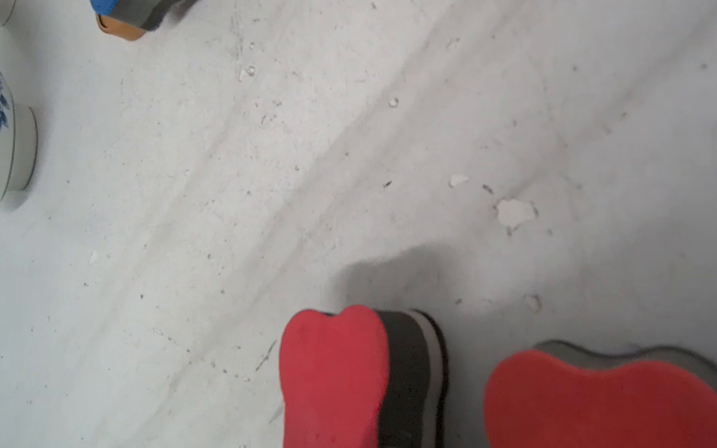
The z-distance from the camera to the surface at (465, 354) is 11 cm.
The camera is separated from the surface at (667, 67) by 9 cm.
In camera coordinates, the surface at (20, 429) has a depth of 28 cm.
